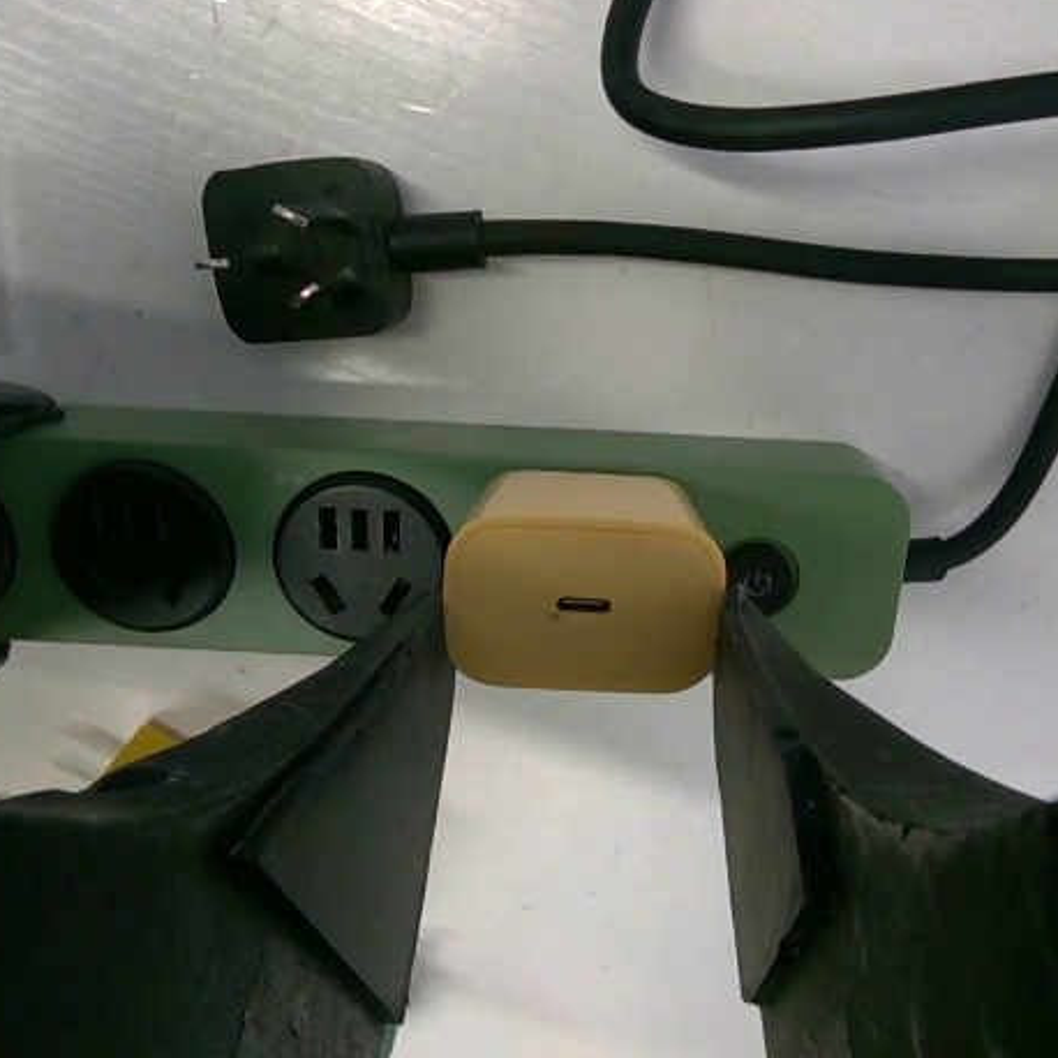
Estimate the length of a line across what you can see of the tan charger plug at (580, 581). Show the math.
Actual size ≈ 4.2 cm
Opposite edges: (447, 575), (724, 589)
Size in the image = √((724 − 447)² + (589 − 575)²) = 277 px
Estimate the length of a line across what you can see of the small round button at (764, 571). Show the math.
Actual size ≈ 1.6 cm
Opposite edges: (737, 546), (793, 598)
Size in the image = √((793 − 737)² + (598 − 546)²) = 76 px
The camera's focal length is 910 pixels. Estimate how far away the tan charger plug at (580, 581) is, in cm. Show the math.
Depth = focal length × actual size ÷ size in the image = 910 × 4.2 ÷ 277 = 13.8 cm
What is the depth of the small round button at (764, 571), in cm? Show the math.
Depth = focal length × actual size ÷ size in the image = 910 × 1.6 ÷ 76 = 19.2 cm
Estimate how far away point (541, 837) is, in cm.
24.9
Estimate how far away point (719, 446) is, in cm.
19.5
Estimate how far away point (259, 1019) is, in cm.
7.2
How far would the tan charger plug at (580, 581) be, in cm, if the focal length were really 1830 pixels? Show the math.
Depth = focal length × actual size ÷ size in the image = 1830 × 4.2 ÷ 277 = 27.7 cm
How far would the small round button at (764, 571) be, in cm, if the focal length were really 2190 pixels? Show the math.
Depth = focal length × actual size ÷ size in the image = 2190 × 1.6 ÷ 76 = 46.1 cm
